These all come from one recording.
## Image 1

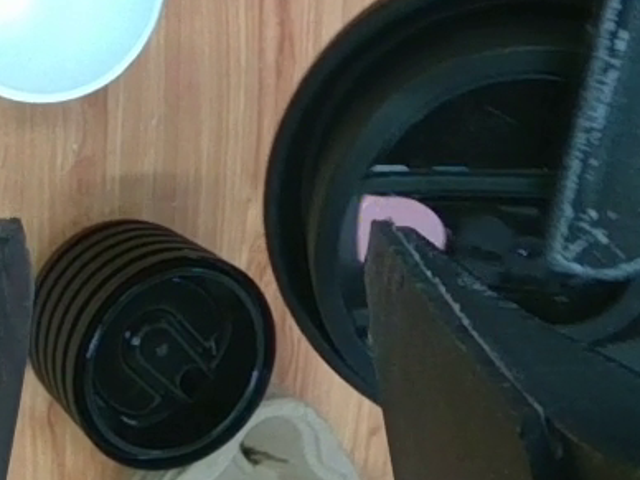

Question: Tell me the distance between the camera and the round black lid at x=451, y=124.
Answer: About 180 mm

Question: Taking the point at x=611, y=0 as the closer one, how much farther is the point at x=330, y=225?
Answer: About 42 mm

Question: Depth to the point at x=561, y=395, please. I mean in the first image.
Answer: About 87 mm

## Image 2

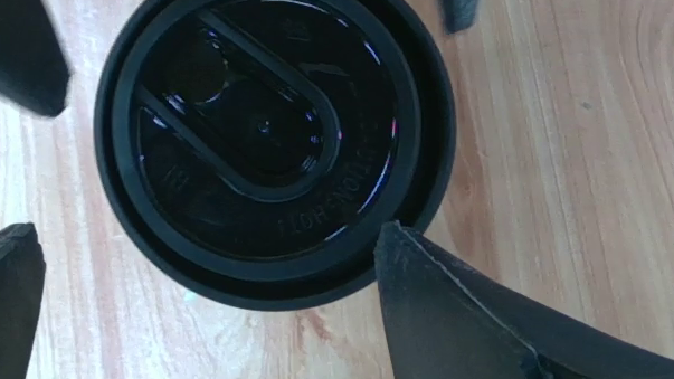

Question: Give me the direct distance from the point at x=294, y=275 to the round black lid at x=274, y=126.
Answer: About 34 mm

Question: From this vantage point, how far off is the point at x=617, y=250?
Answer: About 270 mm

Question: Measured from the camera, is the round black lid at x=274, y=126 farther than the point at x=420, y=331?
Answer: Yep

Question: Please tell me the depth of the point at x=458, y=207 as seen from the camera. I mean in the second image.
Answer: About 270 mm

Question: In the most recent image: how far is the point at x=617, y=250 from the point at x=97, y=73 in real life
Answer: About 200 mm

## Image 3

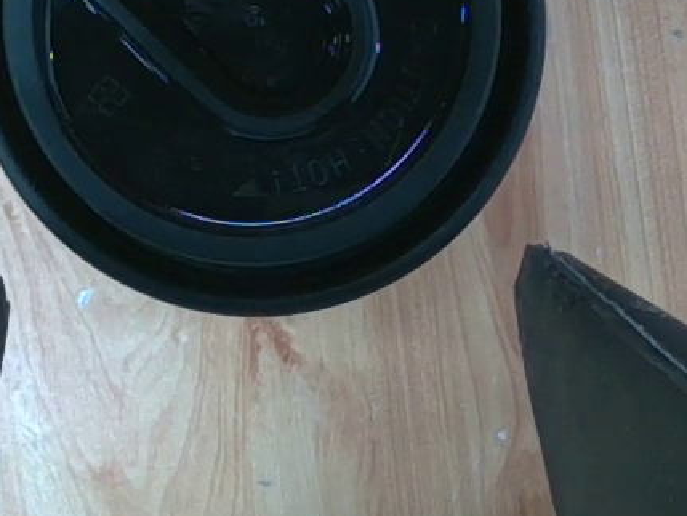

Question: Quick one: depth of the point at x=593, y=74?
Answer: About 255 mm

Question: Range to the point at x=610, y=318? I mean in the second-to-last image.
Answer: About 270 mm

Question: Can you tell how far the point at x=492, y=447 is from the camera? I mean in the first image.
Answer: About 88 mm

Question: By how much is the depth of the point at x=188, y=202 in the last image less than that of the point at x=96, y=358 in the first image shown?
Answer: 269 mm

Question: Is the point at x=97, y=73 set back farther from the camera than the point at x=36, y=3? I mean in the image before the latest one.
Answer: Yep

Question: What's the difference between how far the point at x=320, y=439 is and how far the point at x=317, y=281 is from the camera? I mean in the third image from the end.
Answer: About 309 mm

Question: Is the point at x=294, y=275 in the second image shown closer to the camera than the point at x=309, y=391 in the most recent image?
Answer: Yep

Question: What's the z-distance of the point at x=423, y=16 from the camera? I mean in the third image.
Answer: About 143 mm

